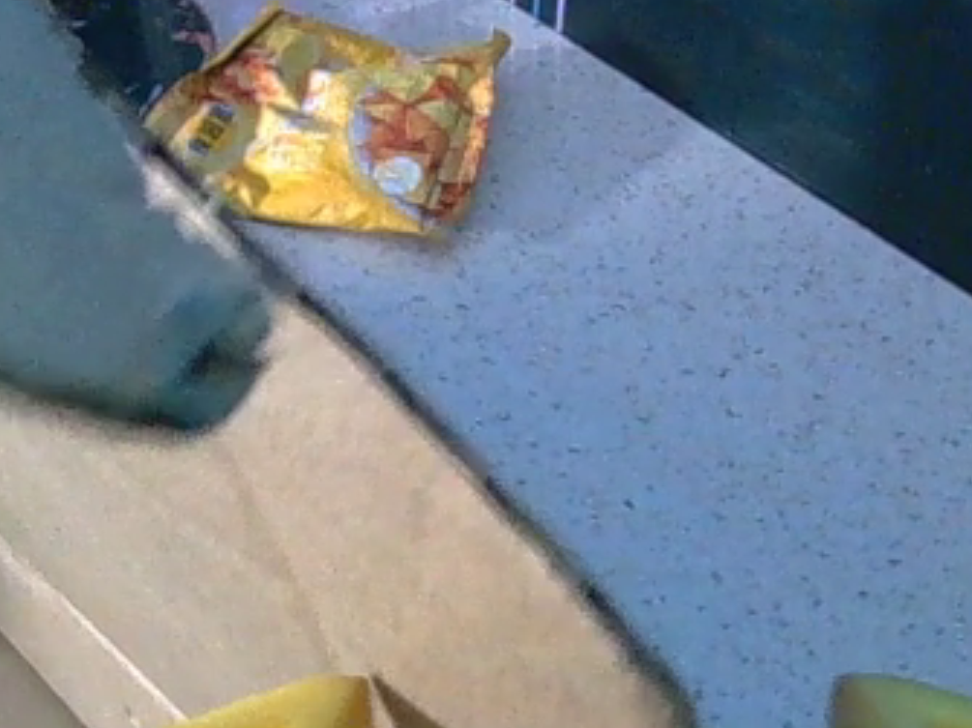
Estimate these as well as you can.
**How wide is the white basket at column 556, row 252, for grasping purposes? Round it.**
There isn't a white basket in this view.

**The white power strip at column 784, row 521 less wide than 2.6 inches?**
There isn't a white power strip in this view.

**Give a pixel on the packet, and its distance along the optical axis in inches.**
column 335, row 129, 19 inches

